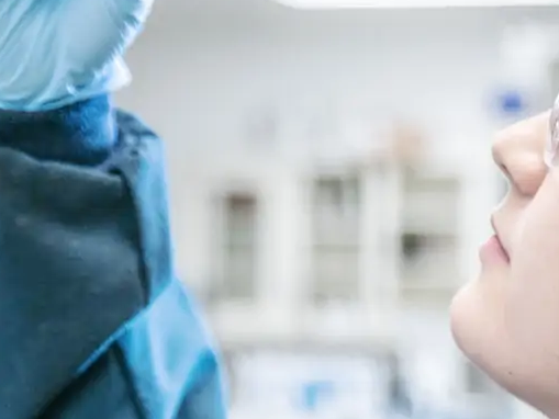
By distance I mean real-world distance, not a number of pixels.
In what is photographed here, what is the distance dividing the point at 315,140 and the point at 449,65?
781 mm

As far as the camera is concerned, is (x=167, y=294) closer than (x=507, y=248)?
No

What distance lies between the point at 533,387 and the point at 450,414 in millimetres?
4290

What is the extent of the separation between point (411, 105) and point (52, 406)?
613 cm

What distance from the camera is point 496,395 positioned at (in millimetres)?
5770

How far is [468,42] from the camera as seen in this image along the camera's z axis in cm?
706

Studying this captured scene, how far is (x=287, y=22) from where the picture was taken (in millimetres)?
7015

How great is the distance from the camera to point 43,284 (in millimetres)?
1083

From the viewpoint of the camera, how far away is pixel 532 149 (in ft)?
3.34

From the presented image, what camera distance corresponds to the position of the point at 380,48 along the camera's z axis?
720cm

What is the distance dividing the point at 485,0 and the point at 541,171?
5307mm

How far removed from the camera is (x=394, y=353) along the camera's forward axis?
6.43m

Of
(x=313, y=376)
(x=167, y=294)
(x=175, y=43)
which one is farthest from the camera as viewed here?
(x=175, y=43)

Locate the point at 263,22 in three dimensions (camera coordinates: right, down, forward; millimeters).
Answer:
(-76, -892, 7025)

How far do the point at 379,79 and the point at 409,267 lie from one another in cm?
113

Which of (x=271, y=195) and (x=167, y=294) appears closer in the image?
(x=167, y=294)

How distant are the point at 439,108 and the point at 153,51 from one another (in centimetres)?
156

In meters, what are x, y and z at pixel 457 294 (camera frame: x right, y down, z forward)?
(0.12, 0.06, 1.01)

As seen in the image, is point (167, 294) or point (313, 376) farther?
point (313, 376)

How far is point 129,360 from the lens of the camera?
1.11 meters

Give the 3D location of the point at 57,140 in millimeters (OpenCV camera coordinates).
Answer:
(-165, -51, 1105)

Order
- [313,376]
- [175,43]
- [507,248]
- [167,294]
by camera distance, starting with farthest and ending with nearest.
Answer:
[175,43], [313,376], [167,294], [507,248]

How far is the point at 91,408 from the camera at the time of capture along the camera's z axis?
3.63ft
